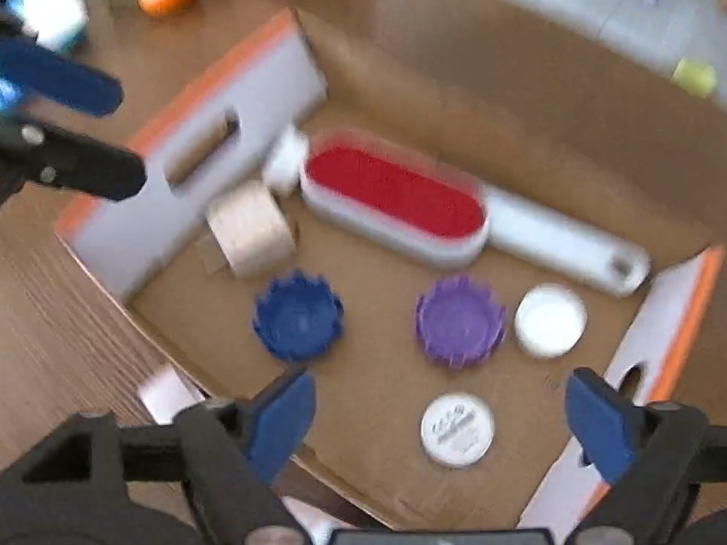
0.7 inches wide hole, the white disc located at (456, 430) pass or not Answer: no
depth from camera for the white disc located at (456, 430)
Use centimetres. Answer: 30.9
